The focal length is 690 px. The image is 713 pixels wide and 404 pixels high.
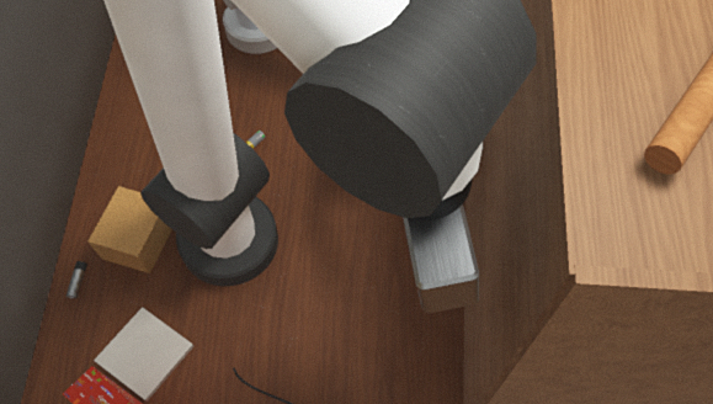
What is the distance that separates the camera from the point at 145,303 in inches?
36.82

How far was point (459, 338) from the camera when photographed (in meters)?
0.91

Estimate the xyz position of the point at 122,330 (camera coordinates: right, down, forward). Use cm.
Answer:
(-30.5, 16.9, 90.8)

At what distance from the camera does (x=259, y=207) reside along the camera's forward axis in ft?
3.16

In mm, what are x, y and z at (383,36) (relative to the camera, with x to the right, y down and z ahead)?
(14, -84, 355)

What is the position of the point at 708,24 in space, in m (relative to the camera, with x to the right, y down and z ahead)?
(0.260, -0.131, 0.501)

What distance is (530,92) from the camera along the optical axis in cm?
57.1

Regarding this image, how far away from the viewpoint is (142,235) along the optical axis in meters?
0.92

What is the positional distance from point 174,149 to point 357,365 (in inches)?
14.99

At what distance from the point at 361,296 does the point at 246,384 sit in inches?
7.46

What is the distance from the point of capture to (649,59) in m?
0.48

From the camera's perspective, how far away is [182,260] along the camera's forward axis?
96.5cm

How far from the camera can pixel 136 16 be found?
0.50 meters

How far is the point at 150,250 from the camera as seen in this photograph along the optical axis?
3.079 feet
